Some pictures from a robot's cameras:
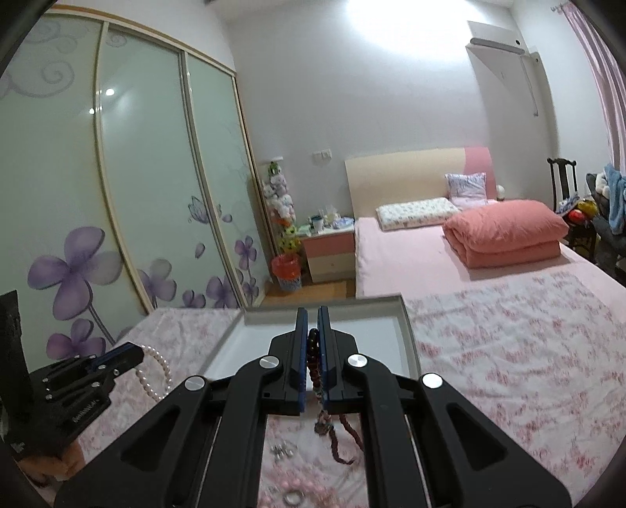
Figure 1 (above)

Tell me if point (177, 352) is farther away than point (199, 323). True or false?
False.
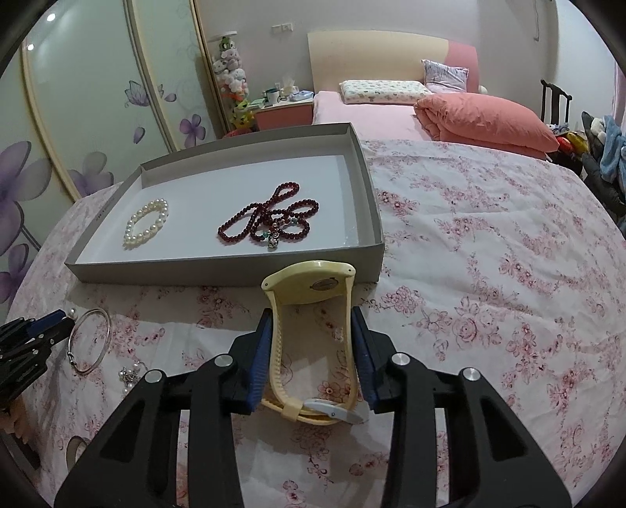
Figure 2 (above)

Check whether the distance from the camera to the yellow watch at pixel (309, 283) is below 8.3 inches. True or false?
True.
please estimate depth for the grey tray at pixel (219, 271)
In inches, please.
5.7 inches.
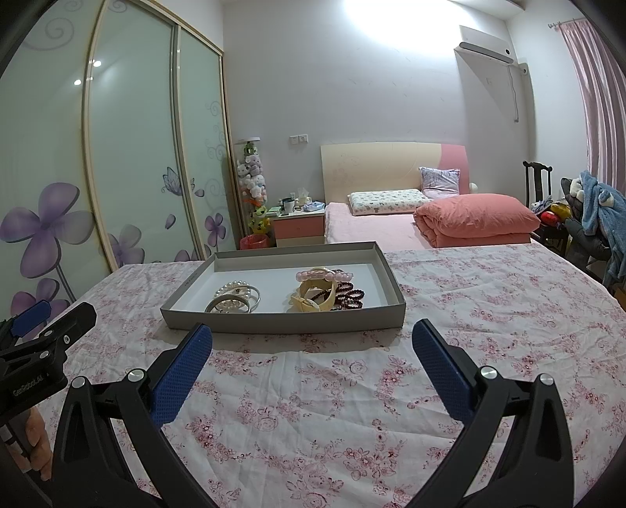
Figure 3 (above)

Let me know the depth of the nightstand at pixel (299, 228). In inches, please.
80.9 inches.
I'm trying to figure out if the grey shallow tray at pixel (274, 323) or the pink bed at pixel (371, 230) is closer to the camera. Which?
The grey shallow tray.
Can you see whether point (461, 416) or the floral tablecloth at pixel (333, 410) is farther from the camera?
The floral tablecloth at pixel (333, 410).
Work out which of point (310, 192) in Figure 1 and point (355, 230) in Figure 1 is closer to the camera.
Point (355, 230) in Figure 1.
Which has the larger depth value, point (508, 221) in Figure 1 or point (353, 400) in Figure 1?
Point (508, 221) in Figure 1.
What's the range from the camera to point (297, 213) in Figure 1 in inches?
93.2 inches.
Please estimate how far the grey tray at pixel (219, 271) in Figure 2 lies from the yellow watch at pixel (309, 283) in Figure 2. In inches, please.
2.5 inches.
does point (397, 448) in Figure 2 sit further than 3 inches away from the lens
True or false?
False.
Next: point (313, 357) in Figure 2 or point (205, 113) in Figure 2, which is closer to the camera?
Point (313, 357) in Figure 2.
